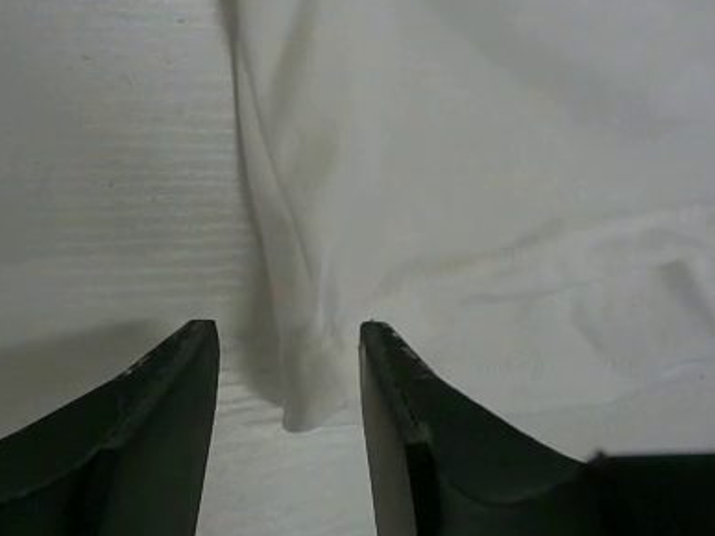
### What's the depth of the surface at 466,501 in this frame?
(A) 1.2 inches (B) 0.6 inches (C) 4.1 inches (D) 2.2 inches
(D) 2.2 inches

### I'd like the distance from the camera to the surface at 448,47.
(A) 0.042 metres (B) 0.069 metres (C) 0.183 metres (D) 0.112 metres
(C) 0.183 metres

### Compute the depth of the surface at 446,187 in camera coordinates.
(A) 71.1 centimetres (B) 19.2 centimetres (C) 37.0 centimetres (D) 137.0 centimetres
(B) 19.2 centimetres

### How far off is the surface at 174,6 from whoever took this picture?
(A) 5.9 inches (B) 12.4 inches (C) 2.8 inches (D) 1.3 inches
(A) 5.9 inches

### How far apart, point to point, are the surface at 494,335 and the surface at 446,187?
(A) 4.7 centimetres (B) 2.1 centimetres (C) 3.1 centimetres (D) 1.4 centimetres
(A) 4.7 centimetres

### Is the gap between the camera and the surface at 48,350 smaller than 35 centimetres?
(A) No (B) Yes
(B) Yes

